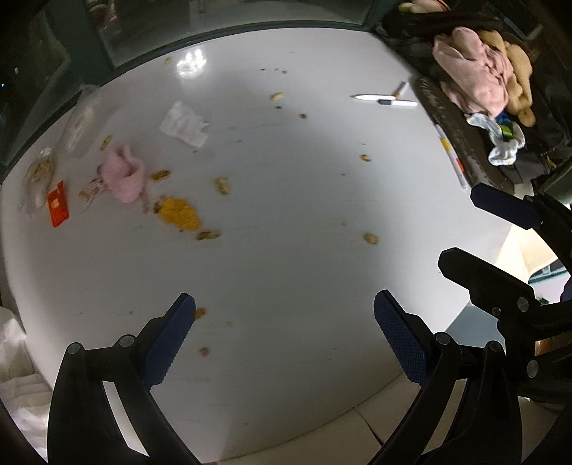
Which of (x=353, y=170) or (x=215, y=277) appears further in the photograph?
(x=353, y=170)

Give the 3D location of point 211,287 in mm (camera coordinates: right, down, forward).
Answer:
(-86, 65, 249)

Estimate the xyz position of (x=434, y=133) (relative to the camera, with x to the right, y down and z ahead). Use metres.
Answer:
(0.340, -0.225, 0.374)

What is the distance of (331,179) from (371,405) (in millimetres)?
345

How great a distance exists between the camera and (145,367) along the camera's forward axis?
0.06 metres

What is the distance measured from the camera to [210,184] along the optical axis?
277 mm

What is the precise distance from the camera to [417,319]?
7.6cm

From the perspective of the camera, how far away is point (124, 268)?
236mm

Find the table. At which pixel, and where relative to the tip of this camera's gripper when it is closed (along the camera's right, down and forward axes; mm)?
[304,271], offset (25, 13, 138)

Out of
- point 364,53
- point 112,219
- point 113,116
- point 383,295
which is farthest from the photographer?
point 364,53

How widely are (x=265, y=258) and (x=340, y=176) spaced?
160 millimetres

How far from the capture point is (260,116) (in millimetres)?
313

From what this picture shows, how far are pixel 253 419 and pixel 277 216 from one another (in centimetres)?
27.9

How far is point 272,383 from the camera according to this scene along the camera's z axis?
9.05 inches

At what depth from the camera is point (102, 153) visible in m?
0.26

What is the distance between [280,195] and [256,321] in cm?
16.3

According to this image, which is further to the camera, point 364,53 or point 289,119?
point 364,53

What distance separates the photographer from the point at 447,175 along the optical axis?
1.139ft
